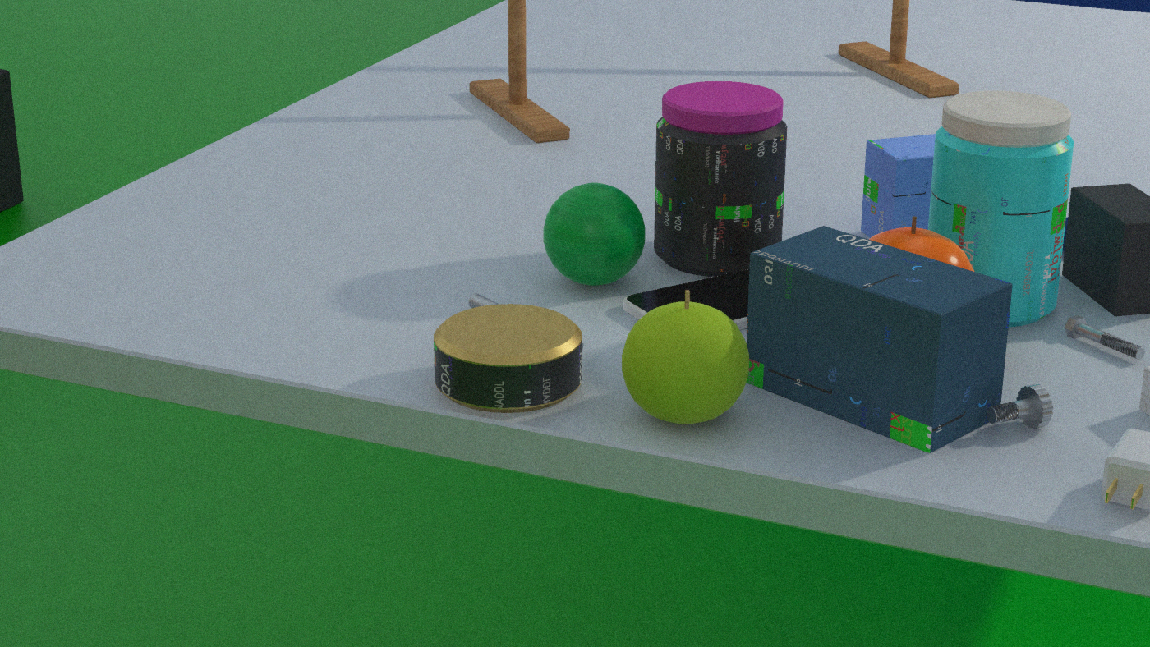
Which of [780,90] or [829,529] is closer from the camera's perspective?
[829,529]

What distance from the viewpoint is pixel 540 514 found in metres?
2.26

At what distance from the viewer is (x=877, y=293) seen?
103.0cm

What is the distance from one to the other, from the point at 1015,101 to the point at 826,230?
0.17 meters

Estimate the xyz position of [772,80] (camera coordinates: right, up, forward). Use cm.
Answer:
(17.8, 21.9, 173.6)

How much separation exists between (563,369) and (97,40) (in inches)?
137.22

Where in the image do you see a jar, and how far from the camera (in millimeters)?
[719,176], 1245 millimeters

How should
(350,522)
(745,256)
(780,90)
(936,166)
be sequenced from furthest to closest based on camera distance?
(350,522), (780,90), (745,256), (936,166)

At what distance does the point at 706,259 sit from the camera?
1.27m

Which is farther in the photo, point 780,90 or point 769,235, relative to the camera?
point 780,90

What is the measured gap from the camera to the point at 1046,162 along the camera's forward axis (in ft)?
3.79

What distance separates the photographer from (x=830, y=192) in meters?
1.44

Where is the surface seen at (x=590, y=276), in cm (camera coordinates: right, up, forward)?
(1.0, 3.0, 123.7)

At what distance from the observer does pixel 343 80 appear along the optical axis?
172.8cm

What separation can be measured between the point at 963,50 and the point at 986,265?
2.318ft

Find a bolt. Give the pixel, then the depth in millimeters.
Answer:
[1024,408], 1054 millimeters

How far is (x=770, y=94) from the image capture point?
1.27m

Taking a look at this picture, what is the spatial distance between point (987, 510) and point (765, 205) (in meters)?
0.35

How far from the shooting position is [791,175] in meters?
1.48
